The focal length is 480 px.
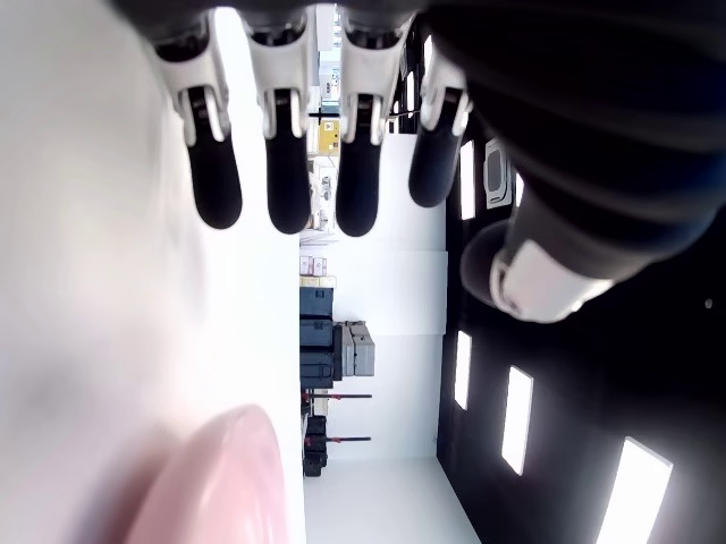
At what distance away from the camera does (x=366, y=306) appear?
4.669 metres

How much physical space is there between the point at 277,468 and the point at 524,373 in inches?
137.97

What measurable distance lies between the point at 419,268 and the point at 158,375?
15.166 ft

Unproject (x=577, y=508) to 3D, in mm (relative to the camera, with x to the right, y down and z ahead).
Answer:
(1432, 1542, 2531)

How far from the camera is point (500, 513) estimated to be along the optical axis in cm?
338.0

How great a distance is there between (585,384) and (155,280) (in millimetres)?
3124

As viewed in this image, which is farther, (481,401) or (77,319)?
(481,401)

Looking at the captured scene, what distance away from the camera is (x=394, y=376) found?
4699 millimetres

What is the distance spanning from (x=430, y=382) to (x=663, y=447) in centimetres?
289.4

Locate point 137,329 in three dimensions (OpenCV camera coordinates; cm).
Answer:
(-5.1, 1.3, 9.9)

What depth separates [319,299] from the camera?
424.8cm

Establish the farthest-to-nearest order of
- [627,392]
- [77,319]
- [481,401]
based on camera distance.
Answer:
[481,401] > [627,392] > [77,319]

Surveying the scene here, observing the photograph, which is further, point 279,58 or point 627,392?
point 627,392

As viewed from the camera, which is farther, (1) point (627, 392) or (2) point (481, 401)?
(2) point (481, 401)

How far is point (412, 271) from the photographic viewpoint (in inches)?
184.48

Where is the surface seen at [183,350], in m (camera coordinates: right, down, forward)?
(-0.053, 0.023, 0.132)

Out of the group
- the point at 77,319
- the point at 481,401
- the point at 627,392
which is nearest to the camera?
the point at 77,319

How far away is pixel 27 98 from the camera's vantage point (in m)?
0.051

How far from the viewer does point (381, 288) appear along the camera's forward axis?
4675mm

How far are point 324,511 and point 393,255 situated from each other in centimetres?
255.0

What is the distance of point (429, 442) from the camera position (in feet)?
15.641

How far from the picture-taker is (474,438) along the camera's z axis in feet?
13.301

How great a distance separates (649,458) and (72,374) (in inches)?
101.16
